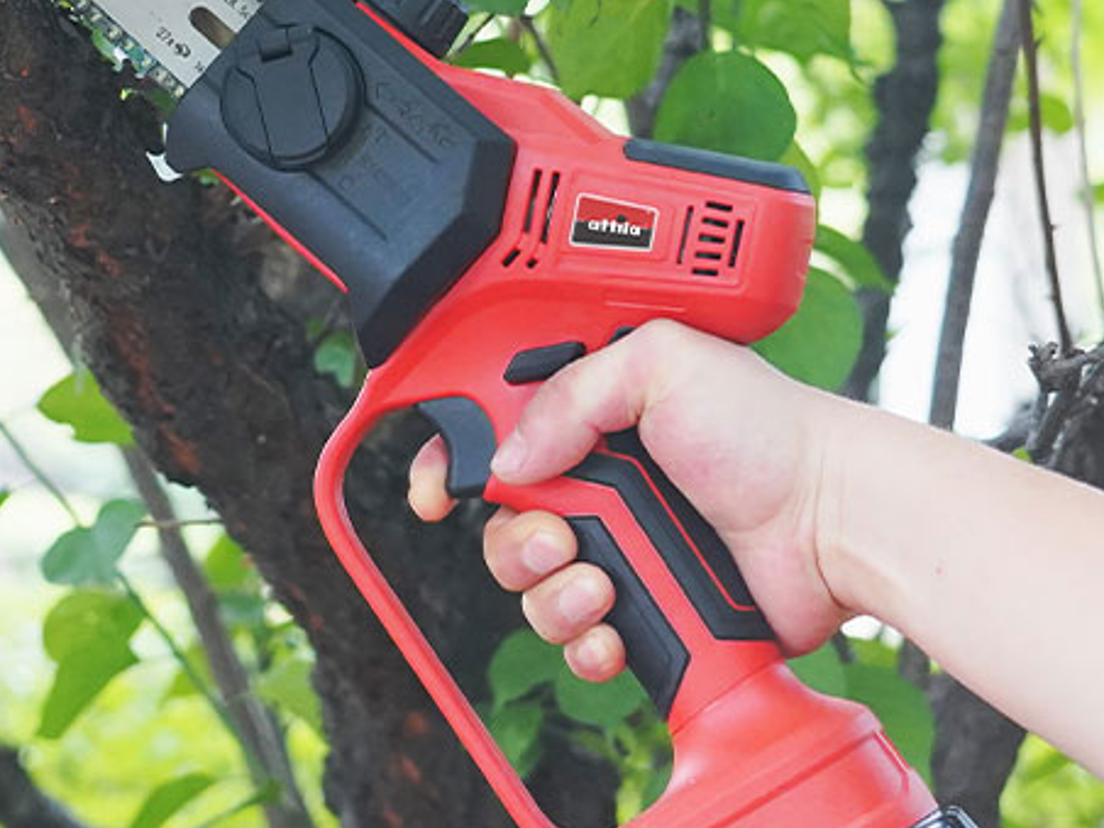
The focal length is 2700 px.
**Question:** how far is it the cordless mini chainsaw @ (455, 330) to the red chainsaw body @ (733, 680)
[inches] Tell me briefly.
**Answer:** Looks like 5.0 inches.

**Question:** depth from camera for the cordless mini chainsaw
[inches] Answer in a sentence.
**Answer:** The depth is 30.5 inches.

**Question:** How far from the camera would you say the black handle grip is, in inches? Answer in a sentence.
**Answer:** I'd say 30.5 inches.

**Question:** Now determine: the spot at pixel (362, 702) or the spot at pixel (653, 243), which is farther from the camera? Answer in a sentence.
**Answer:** It's the spot at pixel (362, 702).

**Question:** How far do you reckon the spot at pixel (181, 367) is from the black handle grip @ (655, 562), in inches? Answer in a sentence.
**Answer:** My estimate is 6.0 inches.

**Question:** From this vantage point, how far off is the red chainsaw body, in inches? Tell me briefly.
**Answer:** Maybe 30.3 inches.

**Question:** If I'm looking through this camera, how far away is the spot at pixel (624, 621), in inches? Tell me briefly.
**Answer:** 30.9 inches from the camera.

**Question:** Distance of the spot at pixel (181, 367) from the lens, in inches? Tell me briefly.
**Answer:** 32.0 inches or so.

